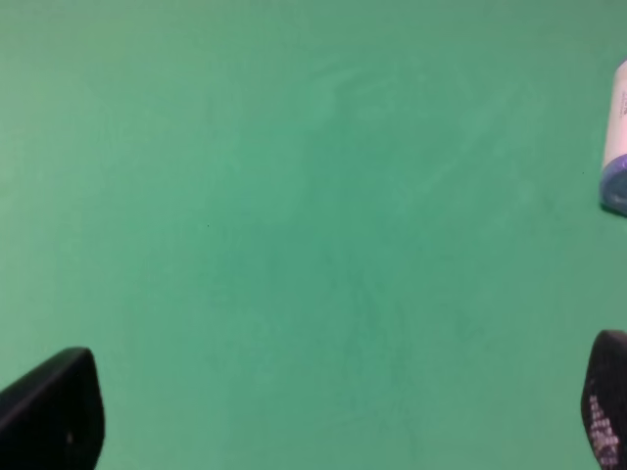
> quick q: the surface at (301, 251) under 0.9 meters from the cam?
yes
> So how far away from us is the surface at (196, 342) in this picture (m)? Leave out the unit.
0.360
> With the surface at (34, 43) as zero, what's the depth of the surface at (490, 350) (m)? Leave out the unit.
-0.113
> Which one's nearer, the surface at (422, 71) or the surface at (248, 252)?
surface at (248, 252)
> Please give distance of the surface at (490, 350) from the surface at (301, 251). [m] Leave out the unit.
0.133
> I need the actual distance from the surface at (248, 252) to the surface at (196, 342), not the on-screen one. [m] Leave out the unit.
0.068
